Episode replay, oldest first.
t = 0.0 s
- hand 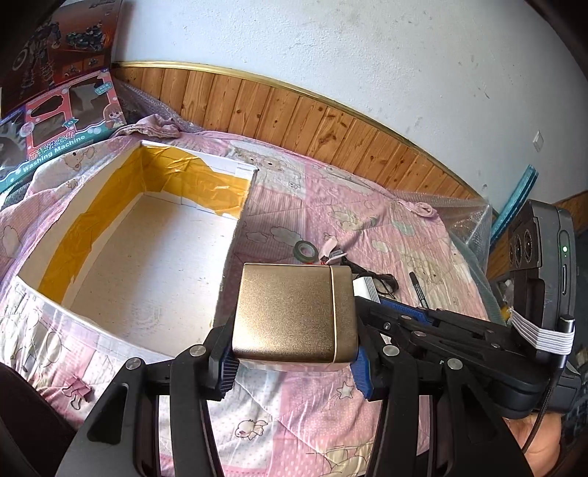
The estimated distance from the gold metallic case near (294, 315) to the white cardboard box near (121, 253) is 334 mm.
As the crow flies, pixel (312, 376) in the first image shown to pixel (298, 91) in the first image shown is 711 mm.
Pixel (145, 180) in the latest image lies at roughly 350 mm from the camera.
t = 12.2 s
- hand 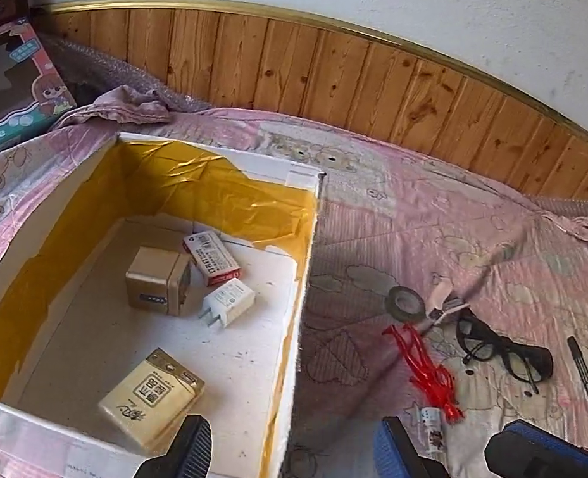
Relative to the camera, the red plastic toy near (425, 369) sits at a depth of 359 mm.
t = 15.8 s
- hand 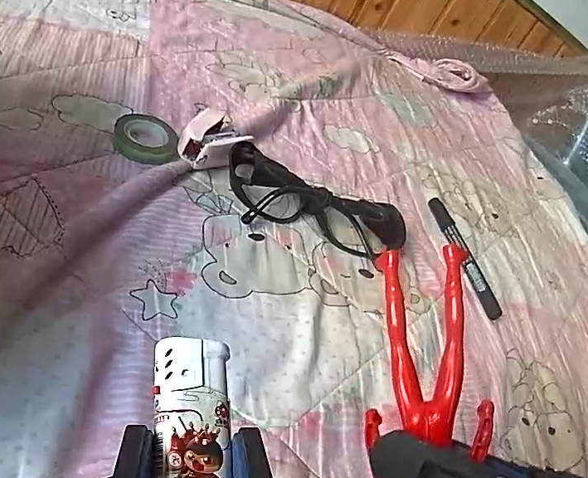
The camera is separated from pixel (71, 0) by 487 mm.
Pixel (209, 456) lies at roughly 110 mm from the camera.
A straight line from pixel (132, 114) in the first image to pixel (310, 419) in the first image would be 911 mm long.
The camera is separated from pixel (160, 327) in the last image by 259 mm.
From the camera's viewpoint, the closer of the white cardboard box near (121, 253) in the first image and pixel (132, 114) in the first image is the white cardboard box near (121, 253) in the first image.
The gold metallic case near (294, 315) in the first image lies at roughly 90 mm from the camera.
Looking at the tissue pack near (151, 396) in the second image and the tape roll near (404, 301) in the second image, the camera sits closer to the tissue pack.
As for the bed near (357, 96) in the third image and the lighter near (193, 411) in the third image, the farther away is the bed.
